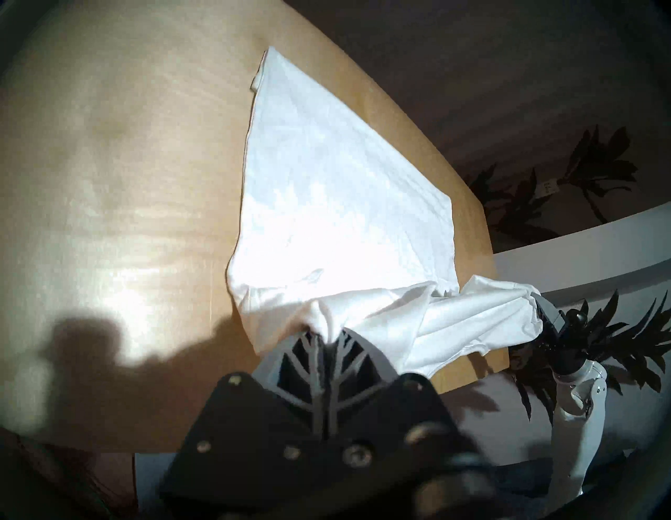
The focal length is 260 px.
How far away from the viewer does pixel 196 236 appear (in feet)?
0.605

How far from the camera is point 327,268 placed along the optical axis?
269 mm

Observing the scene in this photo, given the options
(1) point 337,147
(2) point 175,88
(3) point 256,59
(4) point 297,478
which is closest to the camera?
(4) point 297,478

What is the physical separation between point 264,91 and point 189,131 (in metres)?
0.112

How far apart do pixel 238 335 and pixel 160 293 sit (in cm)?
6.3

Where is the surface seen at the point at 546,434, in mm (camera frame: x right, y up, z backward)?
(1040, -855, -961)

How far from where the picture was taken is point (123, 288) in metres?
0.143

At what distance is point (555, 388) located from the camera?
0.903m

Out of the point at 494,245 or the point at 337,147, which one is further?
the point at 494,245

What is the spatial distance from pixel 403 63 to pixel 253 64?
918mm

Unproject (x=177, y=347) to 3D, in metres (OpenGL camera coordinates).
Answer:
(-0.102, -0.059, -0.158)

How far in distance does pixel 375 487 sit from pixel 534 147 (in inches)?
70.48

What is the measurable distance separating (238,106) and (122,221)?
0.163m

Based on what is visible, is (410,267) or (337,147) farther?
(410,267)

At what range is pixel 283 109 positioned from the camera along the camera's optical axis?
0.917 feet

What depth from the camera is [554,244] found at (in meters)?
0.913

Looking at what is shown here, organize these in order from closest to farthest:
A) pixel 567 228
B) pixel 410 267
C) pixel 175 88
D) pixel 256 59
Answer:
pixel 175 88, pixel 256 59, pixel 410 267, pixel 567 228

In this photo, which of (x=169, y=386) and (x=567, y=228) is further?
(x=567, y=228)

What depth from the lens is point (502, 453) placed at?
109.8cm

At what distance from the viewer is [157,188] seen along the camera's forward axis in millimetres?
170

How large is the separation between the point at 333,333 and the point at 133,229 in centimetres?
14.7

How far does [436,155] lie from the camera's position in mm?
658

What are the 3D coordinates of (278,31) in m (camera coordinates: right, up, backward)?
(-0.076, 0.326, -0.317)
